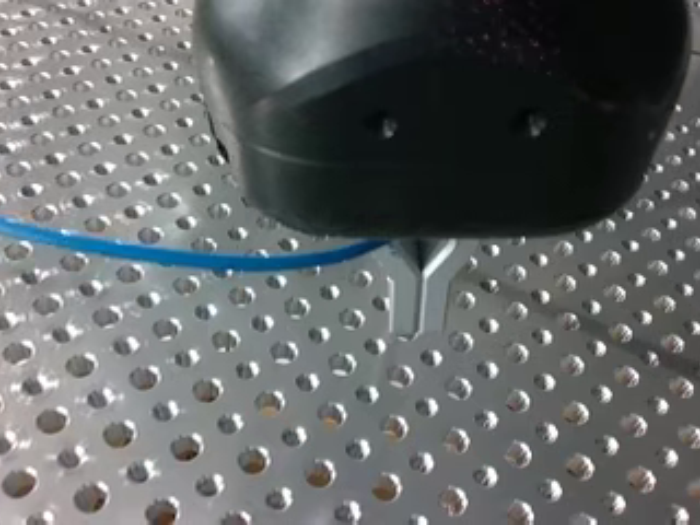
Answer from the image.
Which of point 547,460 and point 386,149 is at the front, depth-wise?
point 386,149
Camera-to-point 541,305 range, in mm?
approximately 252 millimeters
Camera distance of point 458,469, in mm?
approximately 203 millimeters
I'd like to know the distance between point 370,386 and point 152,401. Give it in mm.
approximately 69 millimeters
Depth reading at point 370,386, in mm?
approximately 219 millimeters
